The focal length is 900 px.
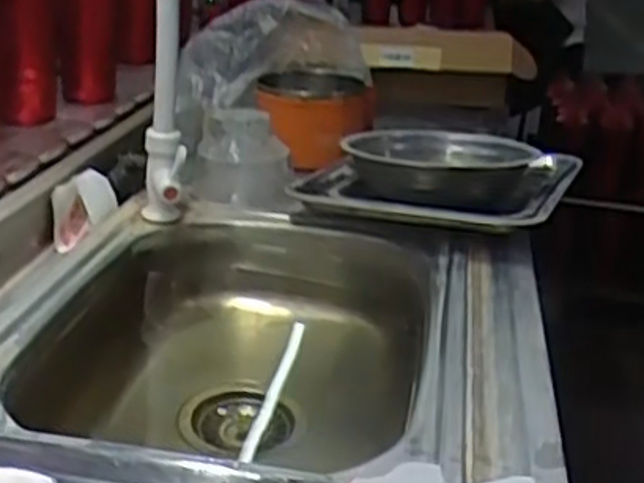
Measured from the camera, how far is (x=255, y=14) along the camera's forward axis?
3.485ft

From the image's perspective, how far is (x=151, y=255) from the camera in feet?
2.87

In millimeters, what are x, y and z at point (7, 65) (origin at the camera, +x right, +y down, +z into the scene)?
(-355, -199, 998)

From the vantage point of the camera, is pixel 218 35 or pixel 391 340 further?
pixel 218 35

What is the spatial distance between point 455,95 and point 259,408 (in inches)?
30.97

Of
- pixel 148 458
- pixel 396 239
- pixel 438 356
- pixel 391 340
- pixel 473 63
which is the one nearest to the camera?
pixel 148 458

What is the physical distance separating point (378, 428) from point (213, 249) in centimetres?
27.5

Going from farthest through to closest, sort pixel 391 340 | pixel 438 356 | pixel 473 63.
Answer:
pixel 473 63 → pixel 391 340 → pixel 438 356

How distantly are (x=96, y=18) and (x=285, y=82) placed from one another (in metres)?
0.29

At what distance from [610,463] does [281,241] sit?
3.155 feet

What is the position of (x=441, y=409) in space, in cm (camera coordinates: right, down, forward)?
(7.9, 11.1, 60.3)

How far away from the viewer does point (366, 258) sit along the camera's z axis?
0.90m

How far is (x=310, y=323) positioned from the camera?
83.8cm

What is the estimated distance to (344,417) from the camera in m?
0.73

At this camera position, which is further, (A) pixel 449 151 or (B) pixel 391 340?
(A) pixel 449 151

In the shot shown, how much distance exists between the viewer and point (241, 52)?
1.03m

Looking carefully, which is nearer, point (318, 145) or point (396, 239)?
point (396, 239)

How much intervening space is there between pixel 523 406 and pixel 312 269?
0.35 meters

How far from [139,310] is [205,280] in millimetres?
81

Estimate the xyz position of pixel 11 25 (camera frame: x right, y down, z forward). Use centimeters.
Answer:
(-34.1, -23.8, 97.6)

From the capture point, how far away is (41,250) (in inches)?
34.06

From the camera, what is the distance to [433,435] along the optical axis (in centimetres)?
56.9

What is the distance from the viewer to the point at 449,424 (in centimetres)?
58.3
